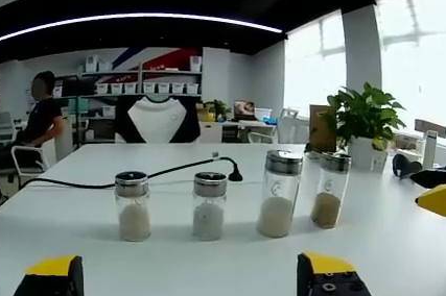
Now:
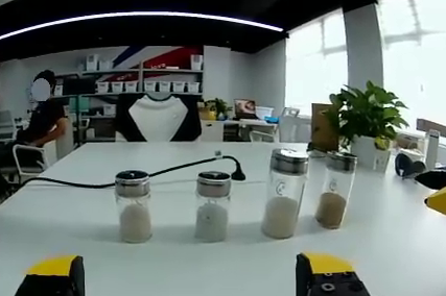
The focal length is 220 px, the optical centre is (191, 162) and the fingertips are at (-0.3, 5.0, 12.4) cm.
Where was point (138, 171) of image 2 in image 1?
[137, 172]
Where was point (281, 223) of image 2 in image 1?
[276, 222]
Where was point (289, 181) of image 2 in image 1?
[284, 182]
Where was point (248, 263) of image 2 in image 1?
[243, 261]
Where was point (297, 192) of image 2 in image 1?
[291, 192]
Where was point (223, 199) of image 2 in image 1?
[219, 199]
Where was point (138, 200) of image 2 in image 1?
[137, 200]
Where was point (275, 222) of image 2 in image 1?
[270, 221]
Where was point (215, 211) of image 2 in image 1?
[212, 210]
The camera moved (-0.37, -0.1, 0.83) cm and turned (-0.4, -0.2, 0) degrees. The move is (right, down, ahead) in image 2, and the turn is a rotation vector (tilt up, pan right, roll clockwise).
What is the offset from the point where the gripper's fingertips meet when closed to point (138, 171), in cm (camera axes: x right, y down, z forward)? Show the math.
In image 1: (137, 172)
Lens distortion: small
With the camera's turn undone = (137, 172) rotated by (0.4, 0.2, 0) degrees = (138, 170)
Disparity in y = 170 - 171 = -1 px, too small to triangulate
Depth by eye ~ 28.9 cm
Right of the camera ~ -7.2 cm
Down from the camera ~ 1.2 cm
From the fingertips = (right, down, depth) - fingertips = (-7.2, 1.2, 28.9) - (-0.3, 5.0, 12.4) = (-6.9, -3.8, 16.5) cm
Would closing now pinch that exact spot? no
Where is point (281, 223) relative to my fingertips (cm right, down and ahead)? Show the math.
In image 1: (276, 222)
Lens distortion: too large to triangulate
Depth by eye ~ 28.8 cm
Right of the camera ~ 12.9 cm
Down from the camera ~ 8.8 cm
From the fingertips = (right, down, depth) - fingertips = (12.9, 8.8, 28.8) - (-0.3, 5.0, 12.4) = (13.2, 3.8, 16.4) cm
Would closing now pinch that exact spot? no
